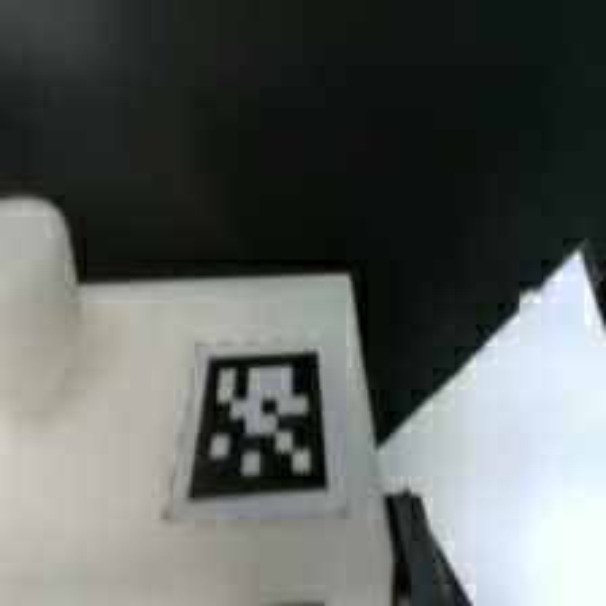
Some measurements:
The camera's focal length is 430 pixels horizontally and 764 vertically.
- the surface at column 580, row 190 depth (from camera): 9 centimetres.
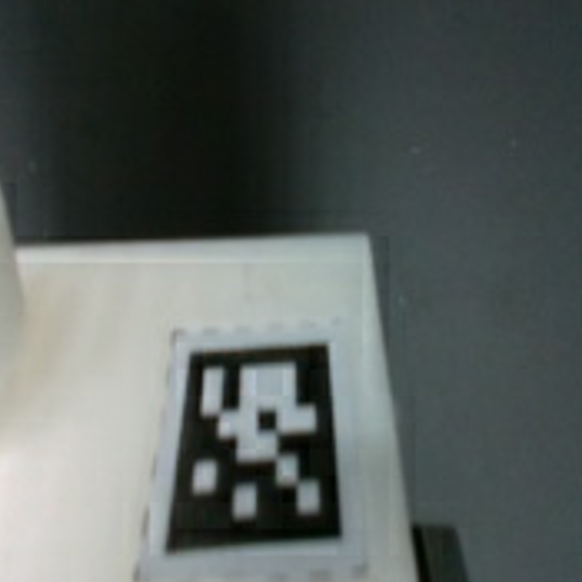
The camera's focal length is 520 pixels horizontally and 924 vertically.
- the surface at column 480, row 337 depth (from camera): 16 centimetres.
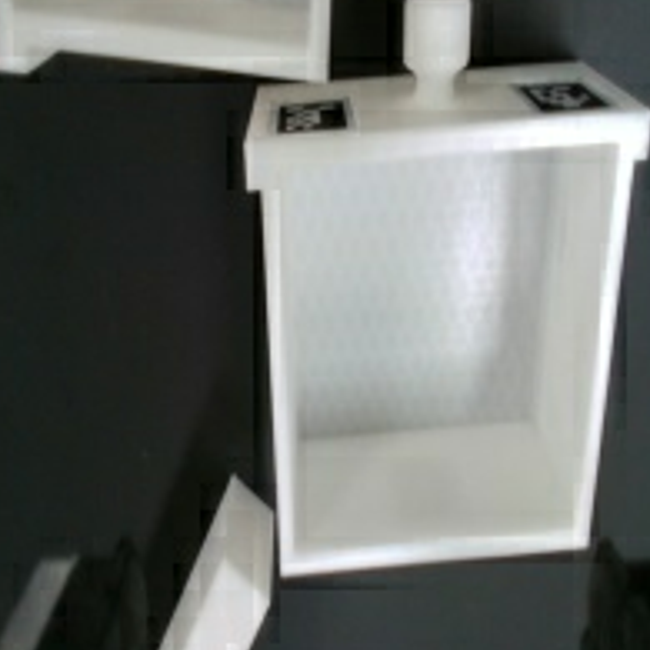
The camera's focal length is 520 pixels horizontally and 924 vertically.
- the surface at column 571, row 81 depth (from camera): 17 centimetres.
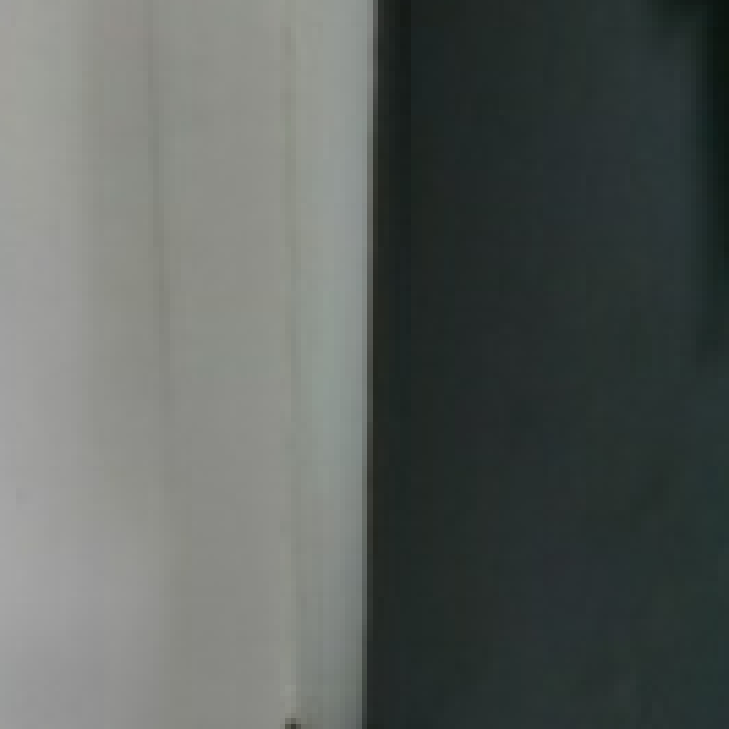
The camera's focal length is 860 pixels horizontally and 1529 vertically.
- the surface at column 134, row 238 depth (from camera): 14 centimetres.
